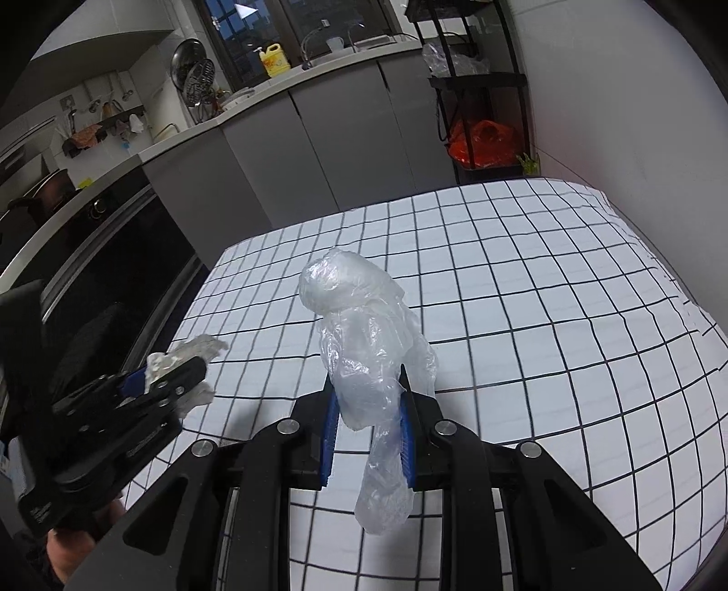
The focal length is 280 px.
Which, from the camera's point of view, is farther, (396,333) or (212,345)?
(212,345)

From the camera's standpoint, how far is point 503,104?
24.43 inches

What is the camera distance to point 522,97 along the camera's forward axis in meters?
0.480

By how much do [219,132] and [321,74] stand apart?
49.8 centimetres

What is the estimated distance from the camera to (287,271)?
395mm

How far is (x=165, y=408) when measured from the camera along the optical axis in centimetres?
11.1

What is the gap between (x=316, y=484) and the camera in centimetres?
6.2

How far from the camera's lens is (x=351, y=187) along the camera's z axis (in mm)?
1115

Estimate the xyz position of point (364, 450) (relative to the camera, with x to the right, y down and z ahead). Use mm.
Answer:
(-1, 103, 188)

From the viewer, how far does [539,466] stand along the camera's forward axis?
0.054 meters

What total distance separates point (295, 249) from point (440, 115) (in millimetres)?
837

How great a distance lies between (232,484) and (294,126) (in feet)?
3.895

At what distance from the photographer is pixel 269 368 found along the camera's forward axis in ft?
0.904

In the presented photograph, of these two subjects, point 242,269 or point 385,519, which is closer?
point 385,519

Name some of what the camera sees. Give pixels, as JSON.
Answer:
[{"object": "clear plastic bag", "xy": [364, 346]}]

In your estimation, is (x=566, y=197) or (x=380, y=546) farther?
(x=566, y=197)

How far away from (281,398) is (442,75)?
0.834 m

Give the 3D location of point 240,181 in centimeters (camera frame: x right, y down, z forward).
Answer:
(-54.9, -56.8, 104.8)
